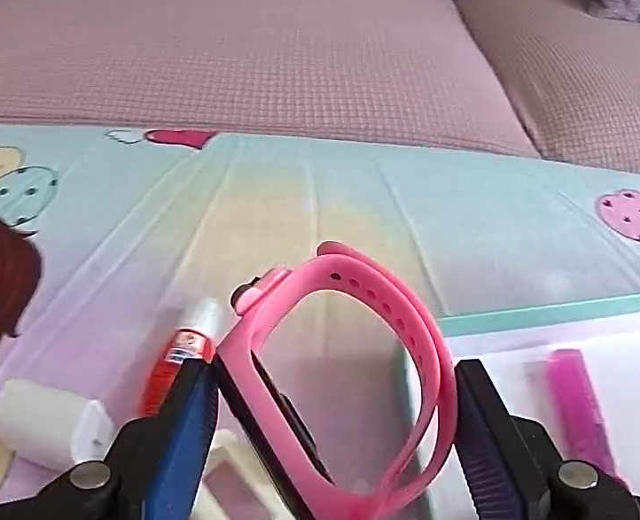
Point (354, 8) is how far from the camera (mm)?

590 mm

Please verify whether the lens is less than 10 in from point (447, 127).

no

